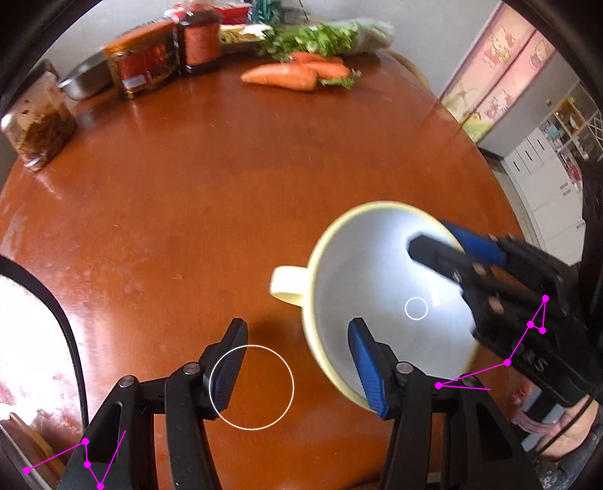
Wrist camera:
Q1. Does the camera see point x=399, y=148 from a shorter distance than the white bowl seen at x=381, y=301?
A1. nope

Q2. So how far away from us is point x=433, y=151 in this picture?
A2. 23.0 centimeters

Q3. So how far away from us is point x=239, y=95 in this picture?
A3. 20.3 centimeters

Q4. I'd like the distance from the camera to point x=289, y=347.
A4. 13.1 centimeters

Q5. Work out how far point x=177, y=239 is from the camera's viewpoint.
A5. 14.0 centimeters

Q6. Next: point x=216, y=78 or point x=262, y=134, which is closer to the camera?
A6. point x=262, y=134

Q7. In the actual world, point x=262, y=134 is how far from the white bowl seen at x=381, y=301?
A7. 17.1 centimeters

